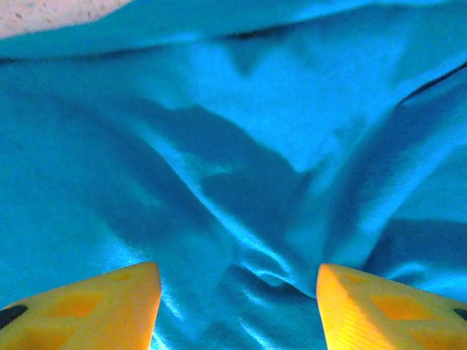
- how far forward along the tool axis is the blue cloth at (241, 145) relative to the finger tips
[cm] Reply in plain English.
- The remaining forward travel before the fingers are even with the blue cloth is 5.6 cm.
- Looking at the wrist camera feed, what's the up/down separation between the blue cloth and the gripper's pointing line? [cm] Reply in plain English.
- In the tool frame, the up-or-down offset from the tool line to the blue cloth is 2.5 cm up.
